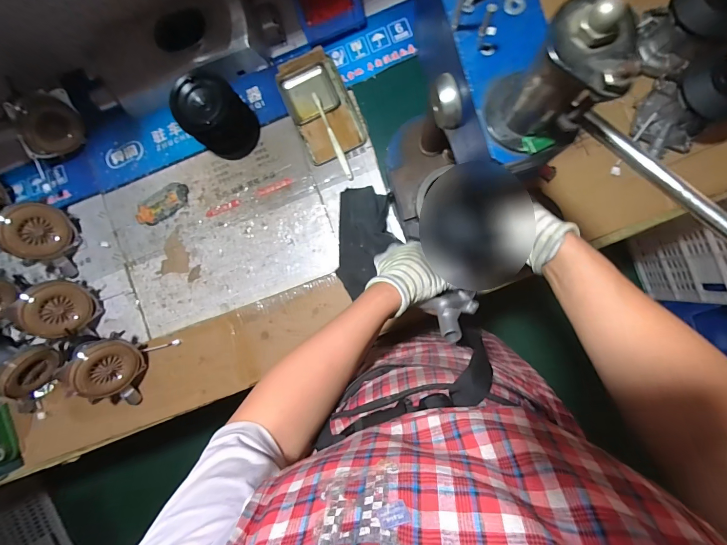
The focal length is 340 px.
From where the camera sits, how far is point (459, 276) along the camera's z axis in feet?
1.931

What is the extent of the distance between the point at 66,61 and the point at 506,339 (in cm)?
144.0

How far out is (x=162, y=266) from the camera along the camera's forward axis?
684 millimetres

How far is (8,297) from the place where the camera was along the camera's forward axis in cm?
63.9

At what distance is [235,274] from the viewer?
2.193 feet

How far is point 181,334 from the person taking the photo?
2.193 feet

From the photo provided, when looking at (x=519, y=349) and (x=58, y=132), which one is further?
(x=519, y=349)

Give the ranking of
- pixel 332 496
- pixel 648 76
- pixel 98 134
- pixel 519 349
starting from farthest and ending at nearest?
pixel 519 349 > pixel 98 134 > pixel 648 76 > pixel 332 496

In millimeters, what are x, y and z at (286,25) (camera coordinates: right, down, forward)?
(-151, -486, 664)

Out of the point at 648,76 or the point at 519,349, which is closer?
the point at 648,76

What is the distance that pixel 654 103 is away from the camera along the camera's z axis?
0.592 meters

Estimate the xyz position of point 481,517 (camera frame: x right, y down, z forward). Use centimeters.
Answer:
(5.7, 11.9, 16.3)

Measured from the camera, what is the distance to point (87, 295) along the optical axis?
646 mm

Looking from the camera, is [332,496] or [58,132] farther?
[58,132]

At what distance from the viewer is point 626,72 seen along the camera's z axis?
16.1cm

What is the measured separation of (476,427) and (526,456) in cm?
3.3

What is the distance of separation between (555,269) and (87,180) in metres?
0.865

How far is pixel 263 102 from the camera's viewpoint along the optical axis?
672 mm

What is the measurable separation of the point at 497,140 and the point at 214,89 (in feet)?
1.634

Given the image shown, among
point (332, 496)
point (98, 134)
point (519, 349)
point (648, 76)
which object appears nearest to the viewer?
point (332, 496)

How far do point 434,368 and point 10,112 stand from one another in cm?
82.0

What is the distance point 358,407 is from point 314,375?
0.059 metres

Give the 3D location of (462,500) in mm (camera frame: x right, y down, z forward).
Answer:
(51, 116, 172)
